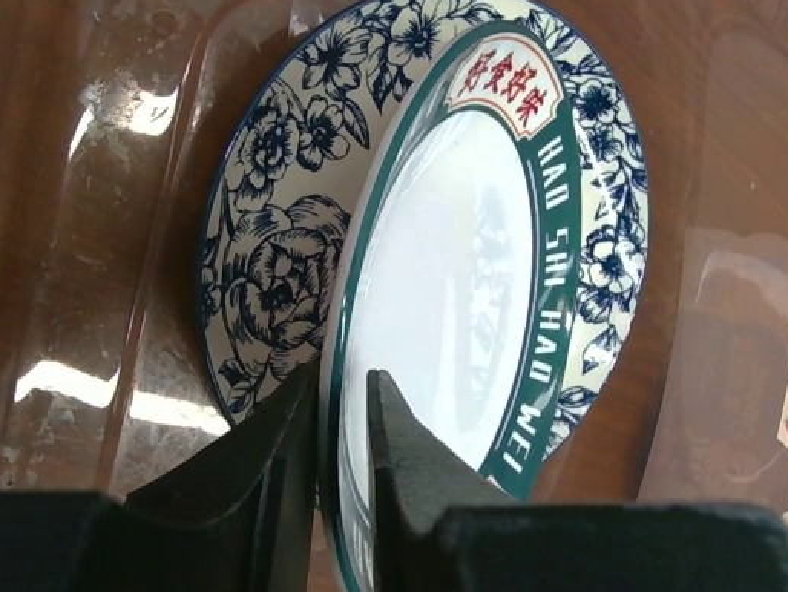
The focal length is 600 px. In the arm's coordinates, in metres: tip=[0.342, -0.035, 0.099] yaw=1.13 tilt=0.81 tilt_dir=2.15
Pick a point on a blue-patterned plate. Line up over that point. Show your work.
Blue-patterned plate: pixel (290, 181)
Going straight down, the gripper lands at: (252, 321)
Offset right in the image ≈ 0.015 m
Offset up in the image ≈ 0.047 m
Image right, in the arm's axes = (cos(yaw), sin(yaw)) = (cos(1.13), sin(1.13)) = (0.427, 0.904)
Image up, in the arm's axes = (-sin(yaw), cos(yaw)) = (-0.904, 0.427)
Move = offset right · image right + offset up · image up = 0.015 · (0.427, 0.904) + 0.047 · (-0.904, 0.427) = (-0.036, 0.034) m
Goal = tip + move = (0.342, -0.035) + (-0.036, 0.034) = (0.306, -0.001) m
Distance to move = √((-0.036)² + 0.034²) = 0.050 m
Lined up before the move (within 0.02 m)? 0.050 ≥ 0.02, so no
